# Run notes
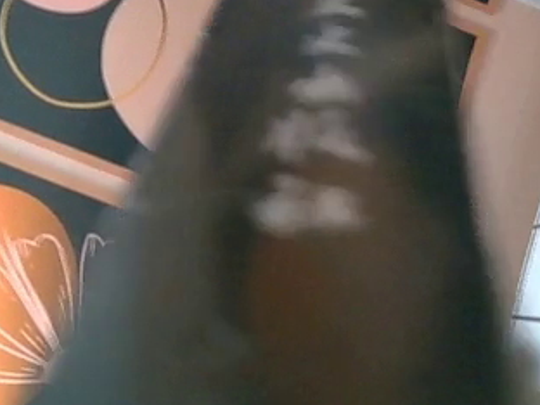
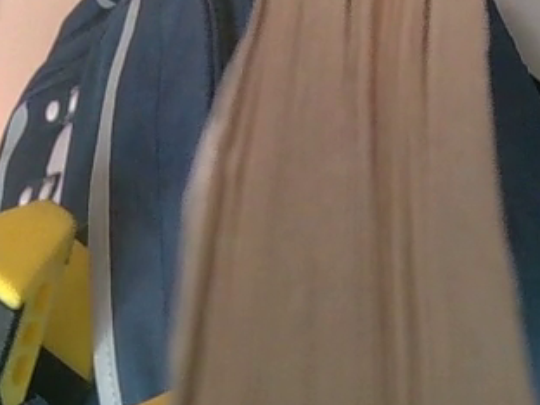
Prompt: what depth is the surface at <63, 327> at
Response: about 27.3 cm

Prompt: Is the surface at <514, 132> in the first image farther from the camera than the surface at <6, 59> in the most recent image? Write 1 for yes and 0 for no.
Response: 1

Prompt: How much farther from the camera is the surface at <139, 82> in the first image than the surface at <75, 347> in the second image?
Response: 50.3 cm

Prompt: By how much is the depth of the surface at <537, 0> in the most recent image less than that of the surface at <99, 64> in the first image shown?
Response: 53.1 cm

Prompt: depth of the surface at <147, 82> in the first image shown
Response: about 77.7 cm

